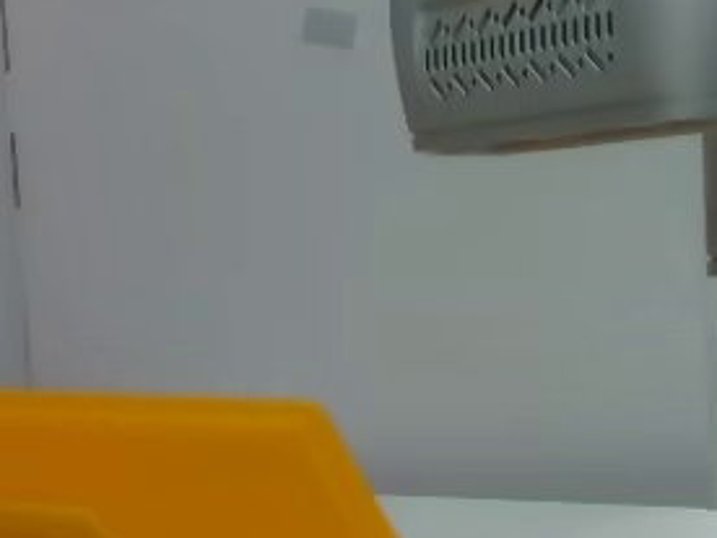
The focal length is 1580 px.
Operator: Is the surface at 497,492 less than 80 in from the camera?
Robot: yep
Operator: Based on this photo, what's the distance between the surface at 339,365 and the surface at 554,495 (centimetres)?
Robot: approximately 14 cm
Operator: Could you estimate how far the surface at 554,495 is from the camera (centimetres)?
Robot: approximately 89 cm
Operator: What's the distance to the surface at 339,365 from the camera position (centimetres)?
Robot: approximately 91 cm
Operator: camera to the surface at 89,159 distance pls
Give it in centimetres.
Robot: approximately 93 cm
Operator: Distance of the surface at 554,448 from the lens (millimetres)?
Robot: approximately 884 mm
